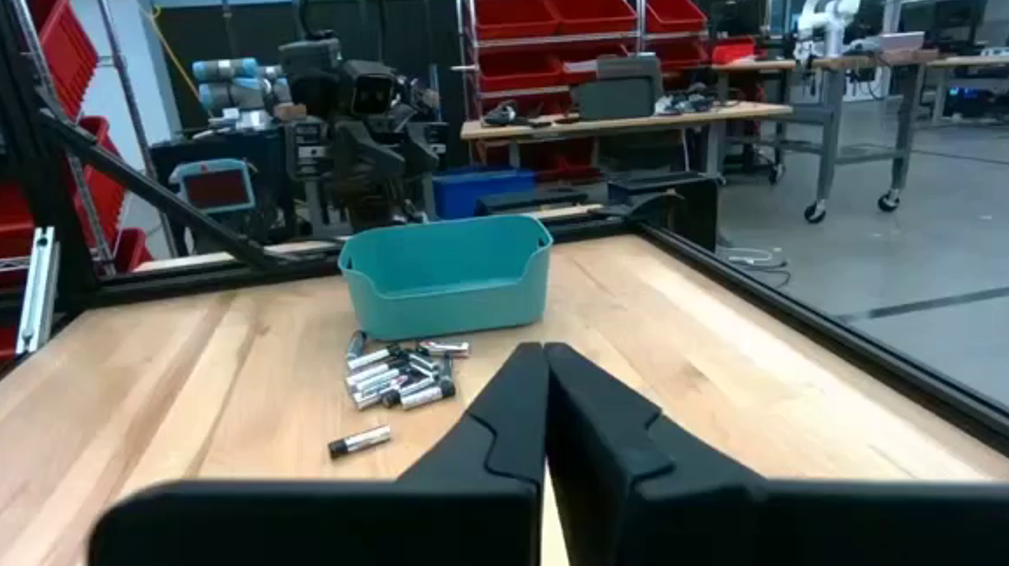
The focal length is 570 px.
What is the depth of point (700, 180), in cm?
265.4
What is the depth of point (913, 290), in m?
2.614
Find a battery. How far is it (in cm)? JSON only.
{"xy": [376, 435], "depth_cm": 39.1}
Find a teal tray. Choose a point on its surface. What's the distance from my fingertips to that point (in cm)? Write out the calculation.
Where the fingertips would meet: pixel (547, 363), depth ≈ 10.9 cm
Teal tray: pixel (478, 255), depth ≈ 67.3 cm
Forward = object depth − fingertip depth = 67.3 − 10.9 = 56.4 cm
Right of the fingertips ≈ -2.7 cm
Down from the fingertips ≈ -3.1 cm
Total distance = √(forward² + right² + down²) = √(56.4² + (-2.7)² + (-3.1)²) = 56.5 cm
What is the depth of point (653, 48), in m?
3.675
